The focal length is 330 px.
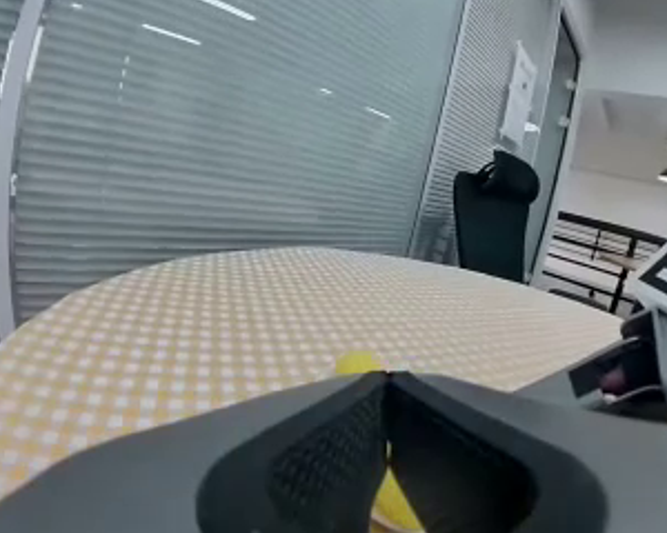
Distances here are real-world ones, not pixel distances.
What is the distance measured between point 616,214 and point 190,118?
4.254 m

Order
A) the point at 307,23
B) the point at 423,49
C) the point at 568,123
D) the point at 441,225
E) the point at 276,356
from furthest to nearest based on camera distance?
the point at 568,123, the point at 441,225, the point at 423,49, the point at 307,23, the point at 276,356

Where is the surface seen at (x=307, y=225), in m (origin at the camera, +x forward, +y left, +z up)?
(0.821, 0.064, 0.100)

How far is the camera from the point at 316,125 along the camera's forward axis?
2.378ft

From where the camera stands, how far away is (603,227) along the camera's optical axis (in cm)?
234.6

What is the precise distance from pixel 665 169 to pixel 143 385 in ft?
14.536

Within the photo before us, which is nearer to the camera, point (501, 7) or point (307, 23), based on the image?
point (307, 23)

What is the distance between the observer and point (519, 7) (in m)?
1.099

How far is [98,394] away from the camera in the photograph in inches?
8.75

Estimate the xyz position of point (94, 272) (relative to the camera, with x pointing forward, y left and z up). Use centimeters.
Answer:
(54.5, 42.4, -2.1)

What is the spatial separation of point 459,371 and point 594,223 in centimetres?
300.3

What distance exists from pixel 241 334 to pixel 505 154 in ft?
3.410

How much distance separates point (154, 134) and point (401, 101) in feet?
2.156

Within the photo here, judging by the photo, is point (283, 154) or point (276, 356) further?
point (283, 154)

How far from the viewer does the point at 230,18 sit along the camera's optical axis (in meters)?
0.511

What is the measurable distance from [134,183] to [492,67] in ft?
4.309

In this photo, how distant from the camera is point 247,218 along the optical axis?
708 mm

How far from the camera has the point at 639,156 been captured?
267.7 cm

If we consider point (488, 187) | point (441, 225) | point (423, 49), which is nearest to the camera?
point (423, 49)

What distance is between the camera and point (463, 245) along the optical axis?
1.018 meters

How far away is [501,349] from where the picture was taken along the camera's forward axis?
40.4 centimetres

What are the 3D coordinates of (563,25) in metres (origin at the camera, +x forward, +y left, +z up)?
(1.587, -1.545, 1.600)

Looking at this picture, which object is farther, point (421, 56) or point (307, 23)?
point (421, 56)
